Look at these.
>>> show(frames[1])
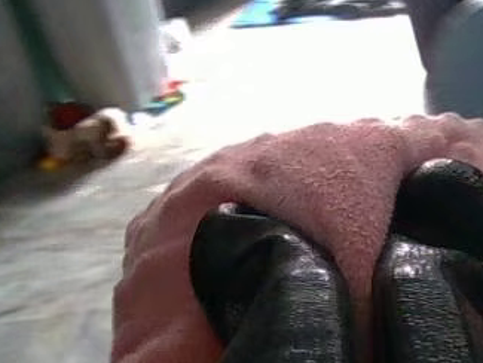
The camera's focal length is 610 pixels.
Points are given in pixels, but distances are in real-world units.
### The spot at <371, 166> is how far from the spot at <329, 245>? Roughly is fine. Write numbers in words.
Two centimetres.

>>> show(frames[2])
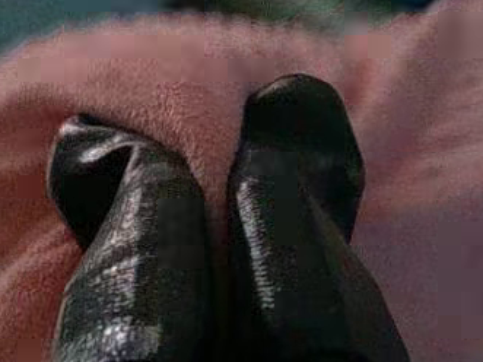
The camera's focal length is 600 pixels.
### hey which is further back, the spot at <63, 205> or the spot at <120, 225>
The spot at <63, 205>.

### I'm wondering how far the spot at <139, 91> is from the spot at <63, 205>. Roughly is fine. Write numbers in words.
Two centimetres.

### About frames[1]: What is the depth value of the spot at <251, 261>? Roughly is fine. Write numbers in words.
Nine centimetres.

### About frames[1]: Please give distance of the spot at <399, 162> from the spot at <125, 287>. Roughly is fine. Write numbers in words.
Six centimetres.

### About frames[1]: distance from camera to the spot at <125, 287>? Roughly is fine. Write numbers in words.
Twelve centimetres.

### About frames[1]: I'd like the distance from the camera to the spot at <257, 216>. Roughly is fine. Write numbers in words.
Ten centimetres.

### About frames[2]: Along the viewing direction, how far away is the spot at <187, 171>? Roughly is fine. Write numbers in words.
Eight centimetres.

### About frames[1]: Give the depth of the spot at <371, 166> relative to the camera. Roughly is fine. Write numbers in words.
Ten centimetres.

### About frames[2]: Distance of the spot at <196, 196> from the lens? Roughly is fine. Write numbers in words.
Eight centimetres.

